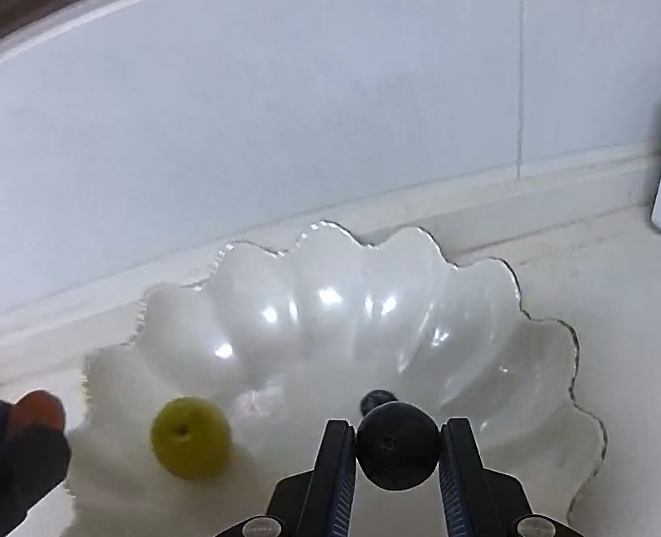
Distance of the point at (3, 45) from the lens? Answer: Its depth is about 268 millimetres.
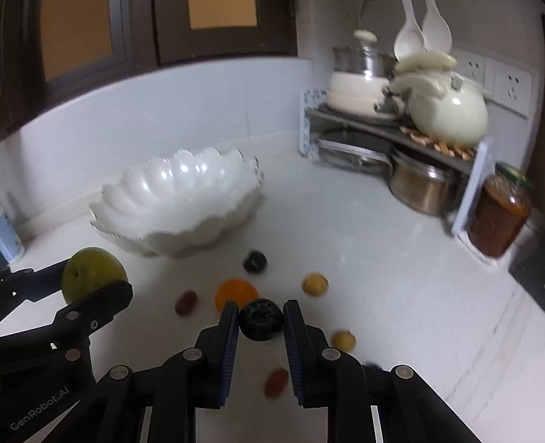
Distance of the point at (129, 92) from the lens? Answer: Its depth is about 377 millimetres.
